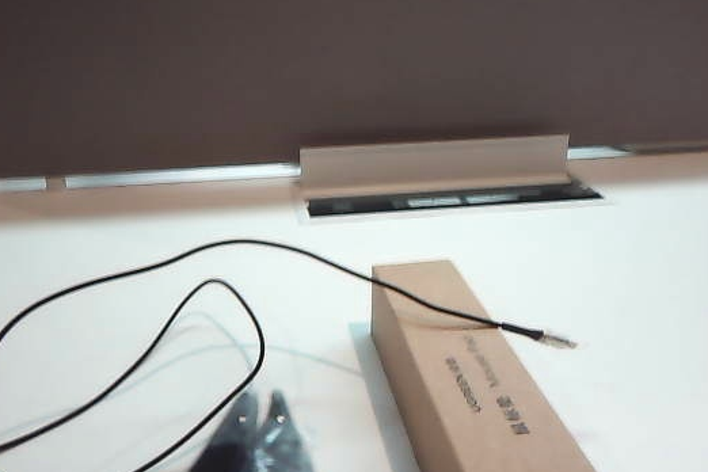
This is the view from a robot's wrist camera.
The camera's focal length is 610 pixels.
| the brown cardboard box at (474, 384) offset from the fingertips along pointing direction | 19.2 centimetres |
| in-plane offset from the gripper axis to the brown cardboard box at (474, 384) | 9.6 centimetres to the right; 20.8 centimetres down |
